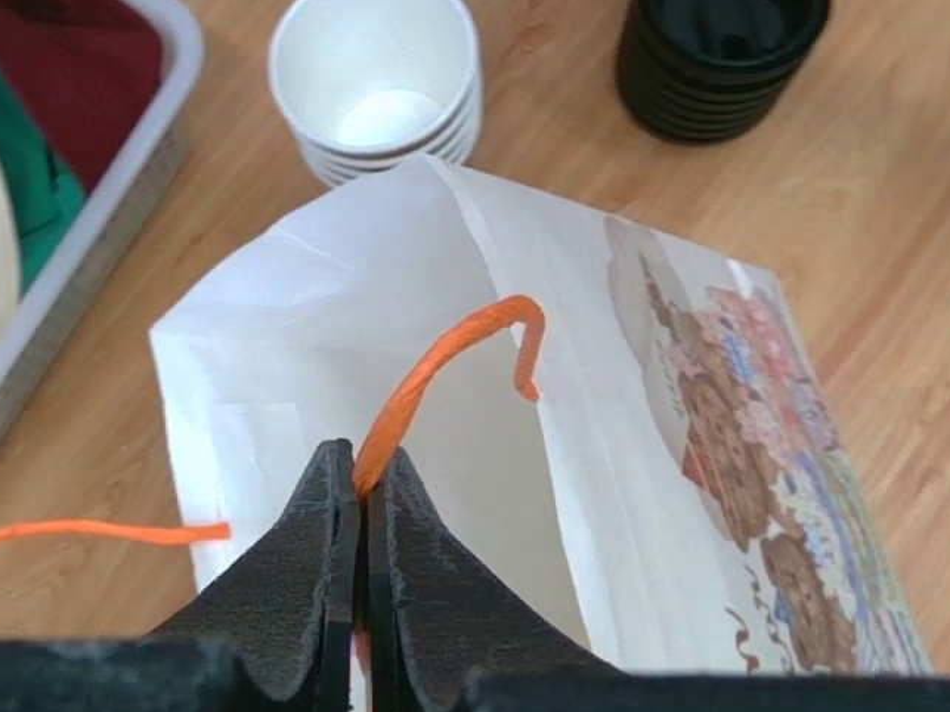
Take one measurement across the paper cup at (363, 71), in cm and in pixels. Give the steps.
Actual size: about 8.9 cm
Edges: (272, 85), (478, 55)
Size in pixels = sqrt((478 - 272)^2 + (85 - 55)^2) = 208 px
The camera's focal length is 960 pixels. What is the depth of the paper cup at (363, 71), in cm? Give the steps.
Depth = focal length * actual size / size in pixels = 960 * 8.9 / 208 = 41.1 cm
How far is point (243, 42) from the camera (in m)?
0.585
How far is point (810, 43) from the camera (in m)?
0.437
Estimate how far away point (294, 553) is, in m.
0.096
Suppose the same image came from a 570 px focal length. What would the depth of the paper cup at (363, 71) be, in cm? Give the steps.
Depth = focal length * actual size / size in pixels = 570 * 8.9 / 208 = 24.4 cm
